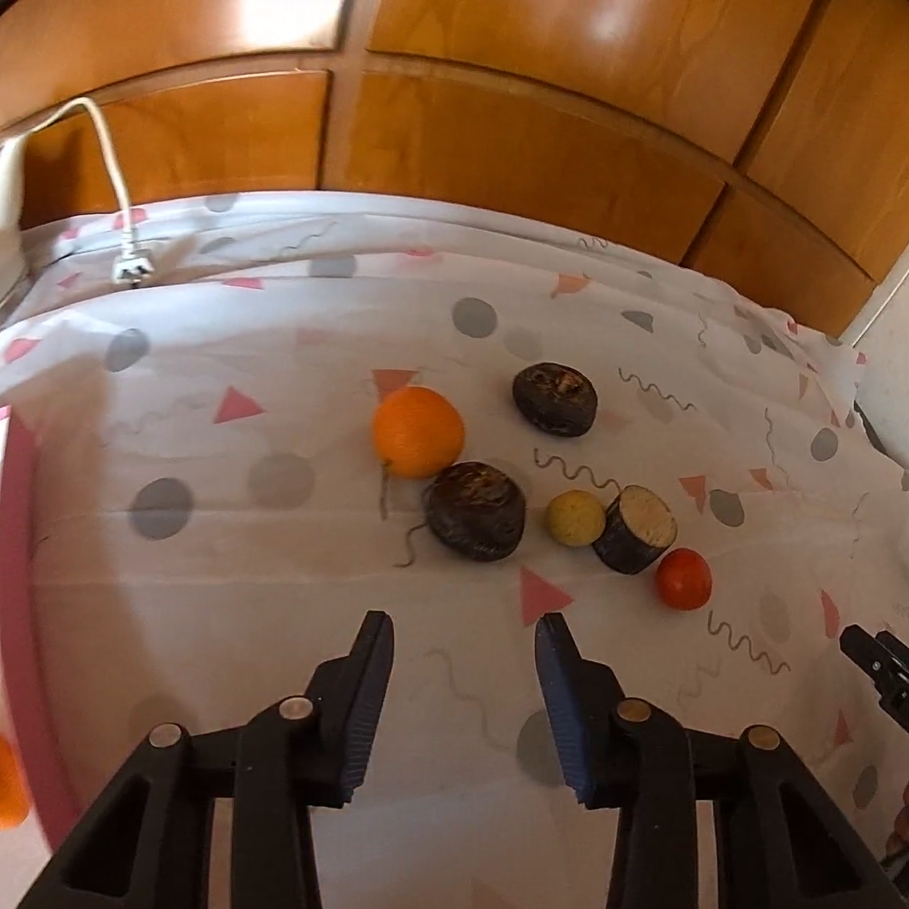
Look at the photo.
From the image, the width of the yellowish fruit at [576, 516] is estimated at 26 millimeters.
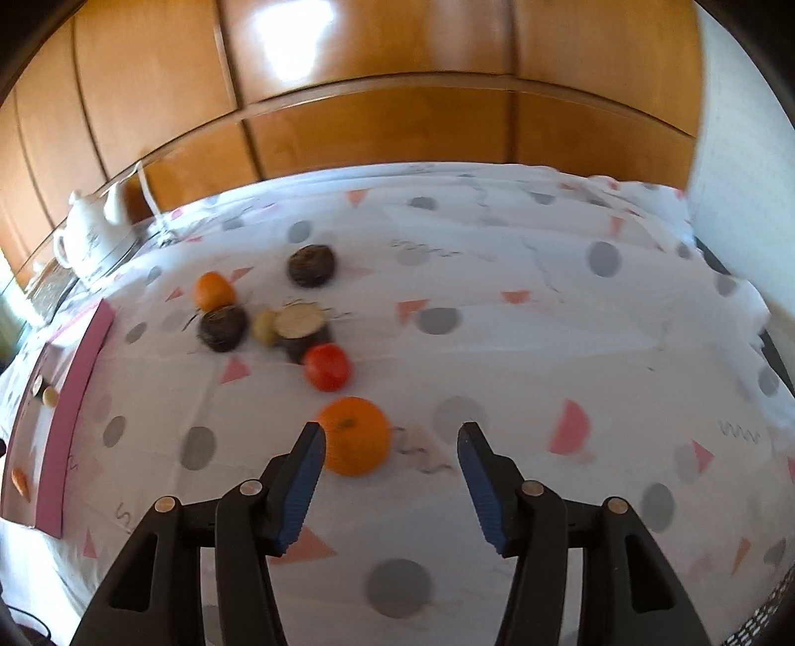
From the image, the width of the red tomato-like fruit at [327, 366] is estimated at 27 millimeters.
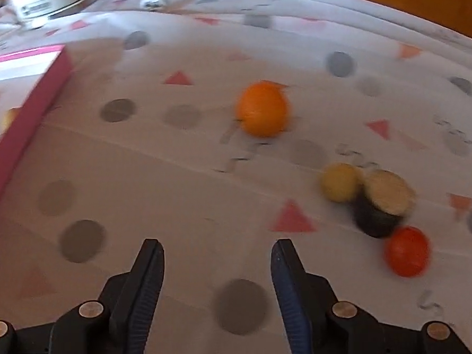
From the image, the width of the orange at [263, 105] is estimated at 37 millimeters.
